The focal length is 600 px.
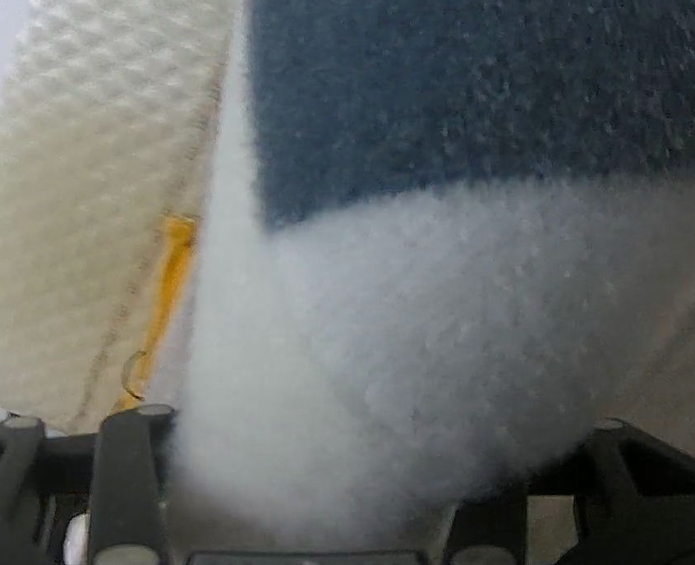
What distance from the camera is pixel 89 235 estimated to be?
108.3 centimetres

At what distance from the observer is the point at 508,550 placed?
0.06 metres

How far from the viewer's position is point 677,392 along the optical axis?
20.6 cm

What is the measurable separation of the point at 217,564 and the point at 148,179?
3.556 ft

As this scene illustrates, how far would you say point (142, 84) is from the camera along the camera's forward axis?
1.00 meters

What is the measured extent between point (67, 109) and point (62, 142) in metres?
0.06

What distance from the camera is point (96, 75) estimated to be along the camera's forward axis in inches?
38.44

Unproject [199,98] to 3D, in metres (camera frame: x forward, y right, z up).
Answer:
(1.022, -0.262, 0.324)

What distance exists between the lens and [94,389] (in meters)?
1.22

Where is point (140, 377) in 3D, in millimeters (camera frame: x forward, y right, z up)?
(1072, -380, -181)

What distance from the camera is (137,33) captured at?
0.96m

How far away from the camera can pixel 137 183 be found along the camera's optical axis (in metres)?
1.06

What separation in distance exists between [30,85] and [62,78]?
67mm

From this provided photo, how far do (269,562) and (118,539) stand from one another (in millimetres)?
17

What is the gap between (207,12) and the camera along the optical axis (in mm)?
961

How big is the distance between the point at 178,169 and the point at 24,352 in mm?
536

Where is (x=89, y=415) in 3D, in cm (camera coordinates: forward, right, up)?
(124.2, -56.5, -30.6)
